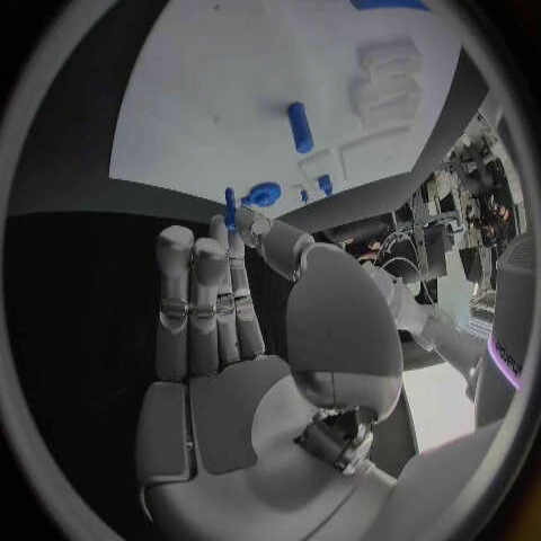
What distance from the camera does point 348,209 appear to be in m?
0.478

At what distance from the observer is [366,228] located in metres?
1.325

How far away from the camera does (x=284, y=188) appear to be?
0.280 metres

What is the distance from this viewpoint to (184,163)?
0.521 ft

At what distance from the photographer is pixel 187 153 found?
0.476 ft

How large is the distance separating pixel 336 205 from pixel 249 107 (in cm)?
39.9

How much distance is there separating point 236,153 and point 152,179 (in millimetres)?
120

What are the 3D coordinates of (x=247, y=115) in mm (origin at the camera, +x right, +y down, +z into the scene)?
(-19, -121, 119)

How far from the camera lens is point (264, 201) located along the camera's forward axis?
27.1cm

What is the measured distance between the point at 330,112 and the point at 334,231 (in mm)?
1453

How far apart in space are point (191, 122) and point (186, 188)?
4.58 inches

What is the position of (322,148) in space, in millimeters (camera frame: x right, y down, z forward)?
(79, -135, 177)

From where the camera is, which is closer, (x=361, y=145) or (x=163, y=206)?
(x=361, y=145)

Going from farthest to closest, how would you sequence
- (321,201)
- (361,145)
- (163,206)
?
(321,201) > (163,206) > (361,145)

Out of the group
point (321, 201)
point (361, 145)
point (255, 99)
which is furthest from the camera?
point (321, 201)

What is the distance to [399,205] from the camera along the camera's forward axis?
47.1cm

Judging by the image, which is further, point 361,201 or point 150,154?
point 361,201

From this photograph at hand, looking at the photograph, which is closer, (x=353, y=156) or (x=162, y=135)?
(x=162, y=135)

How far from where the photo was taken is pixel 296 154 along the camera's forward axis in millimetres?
187

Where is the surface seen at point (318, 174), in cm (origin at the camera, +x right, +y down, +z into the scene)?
(9.2, -13.5, 23.9)

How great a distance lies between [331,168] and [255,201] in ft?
0.478

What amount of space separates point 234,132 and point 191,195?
137 mm

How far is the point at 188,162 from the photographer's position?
0.160 metres
